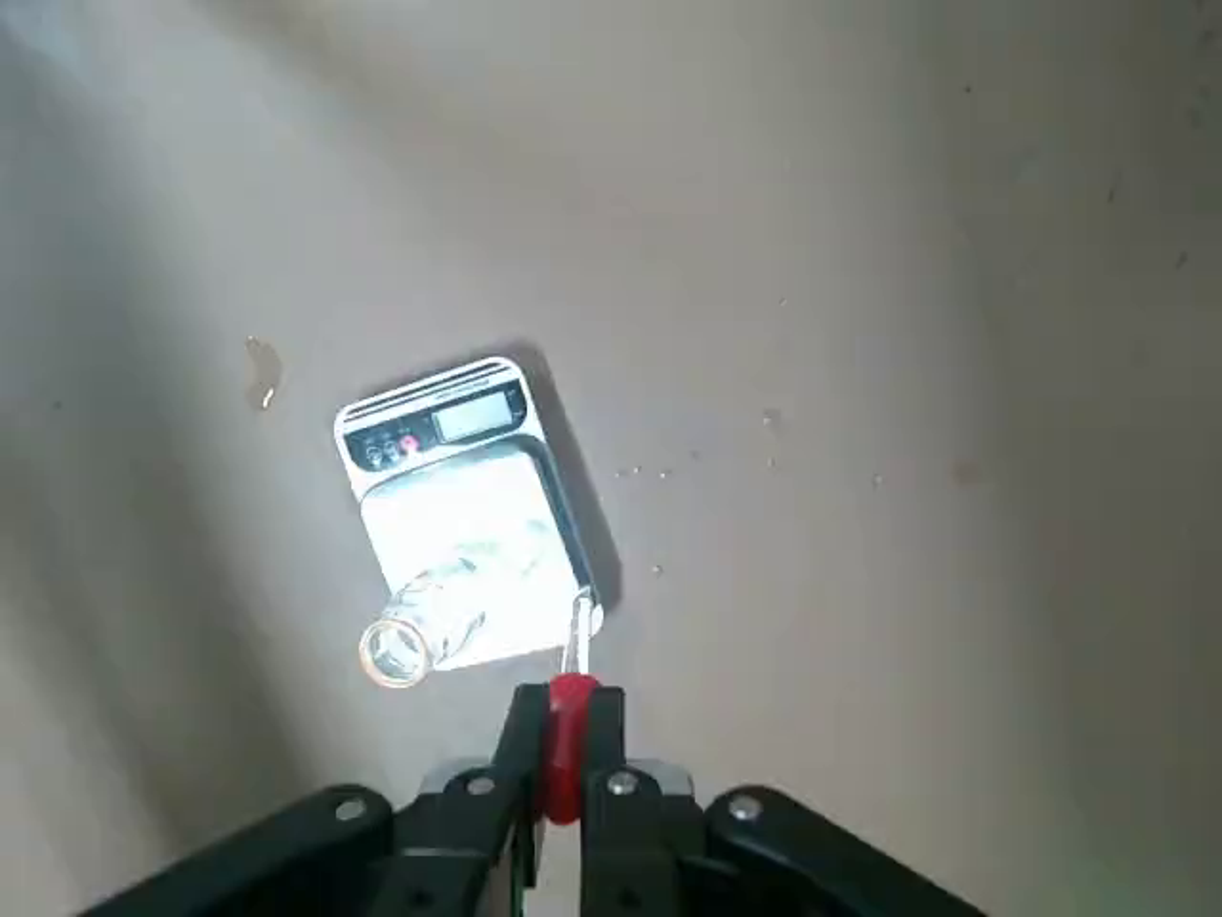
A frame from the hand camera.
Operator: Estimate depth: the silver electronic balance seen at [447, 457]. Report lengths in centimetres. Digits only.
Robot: 50.5
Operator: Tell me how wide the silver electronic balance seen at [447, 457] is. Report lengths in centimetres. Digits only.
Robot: 14.1
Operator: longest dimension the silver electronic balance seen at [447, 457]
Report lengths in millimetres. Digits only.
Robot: 199
